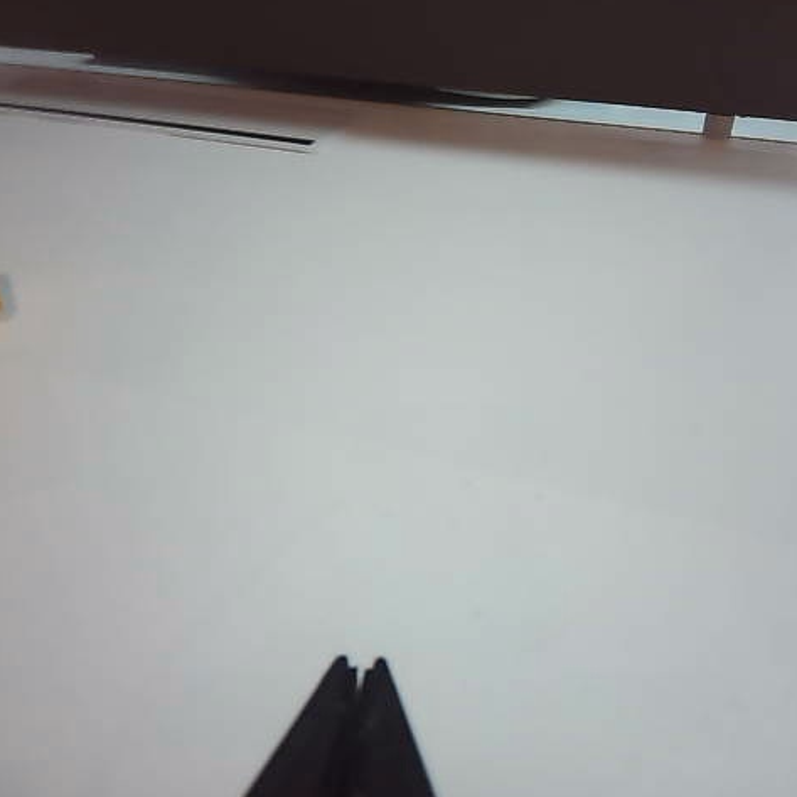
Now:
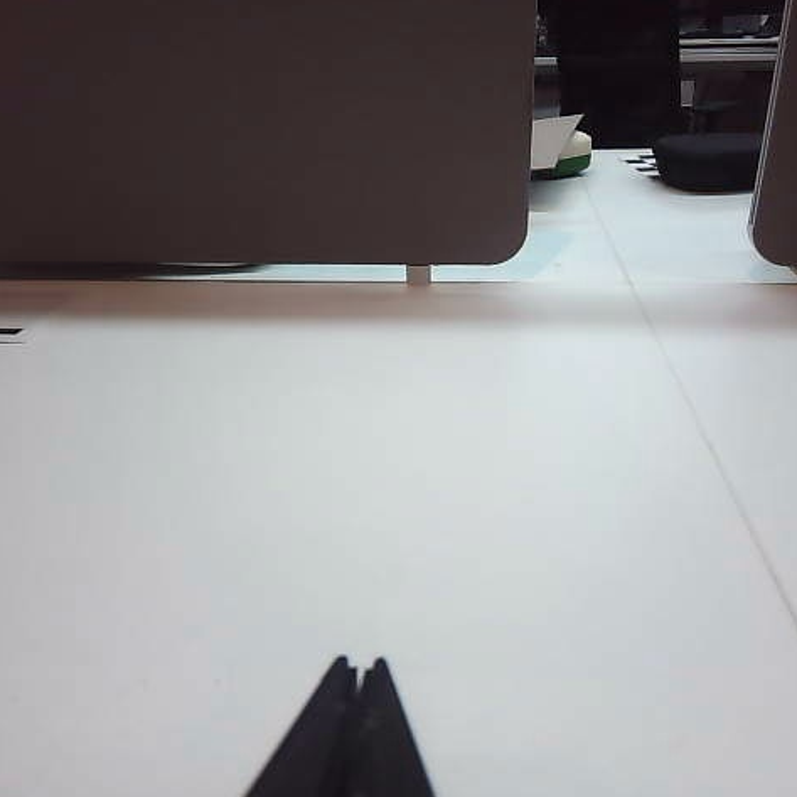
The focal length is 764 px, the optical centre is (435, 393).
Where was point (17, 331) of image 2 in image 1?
[311, 142]
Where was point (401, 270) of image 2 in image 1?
[700, 119]
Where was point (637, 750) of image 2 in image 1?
out of view
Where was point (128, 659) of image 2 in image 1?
[451, 458]
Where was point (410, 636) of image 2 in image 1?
[737, 493]
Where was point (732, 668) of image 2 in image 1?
out of view
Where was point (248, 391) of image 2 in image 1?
[539, 227]
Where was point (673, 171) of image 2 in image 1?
out of view
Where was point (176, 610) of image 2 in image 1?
[490, 423]
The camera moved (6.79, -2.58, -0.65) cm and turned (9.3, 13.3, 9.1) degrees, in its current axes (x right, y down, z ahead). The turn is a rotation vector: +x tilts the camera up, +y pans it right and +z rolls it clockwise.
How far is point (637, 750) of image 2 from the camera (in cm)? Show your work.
Same point in image 1: out of view, so can't triangulate
Depth ≈ 27.7 cm
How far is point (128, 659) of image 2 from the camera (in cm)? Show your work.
Same point in image 1: (451, 458)
Lens distortion: small
Without the rotation = (451, 458) rotated by (-9.3, -13.3, -9.1) degrees = (290, 600)
Shift in x = 290 - 128 = 162 px
Pixels from centre = 290 - 435 = -145 px
Depth = (focal length * move right - pixels from centre * move ahead) / shift = (764 * 6.79 - (-145) * (-0.65)) / 162 = (5187.56 - 94.25) / 162 = 5093.31 / 162 = 31.4 cm
